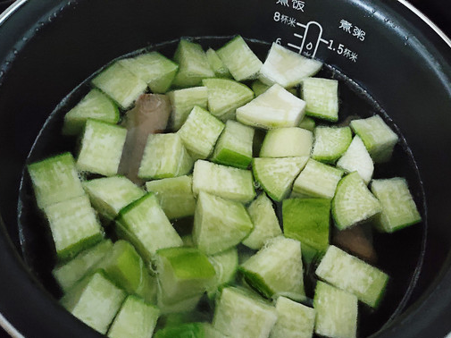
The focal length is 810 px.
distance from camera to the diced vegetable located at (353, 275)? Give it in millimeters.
Approximately 349 mm.
